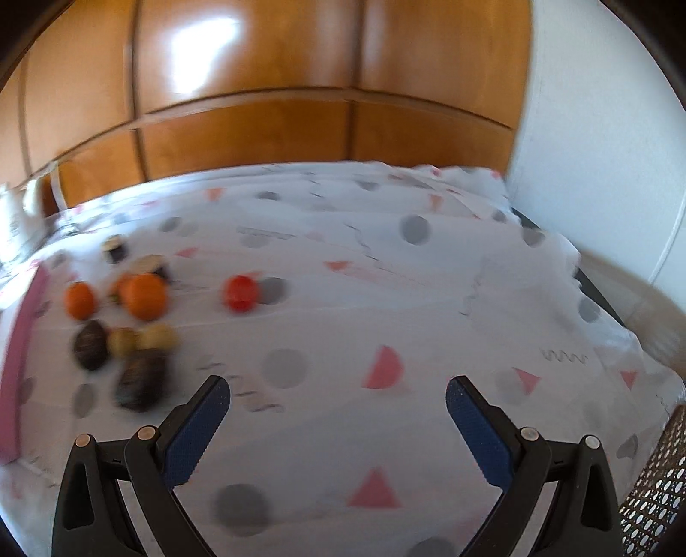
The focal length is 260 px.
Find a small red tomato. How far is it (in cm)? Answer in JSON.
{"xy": [241, 291], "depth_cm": 19.6}
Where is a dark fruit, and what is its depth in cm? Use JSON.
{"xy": [141, 384], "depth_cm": 11.9}
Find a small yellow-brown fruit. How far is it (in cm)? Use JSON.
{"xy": [158, 335], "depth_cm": 15.6}
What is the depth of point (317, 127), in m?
0.38
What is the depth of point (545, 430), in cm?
13.2
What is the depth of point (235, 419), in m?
0.14
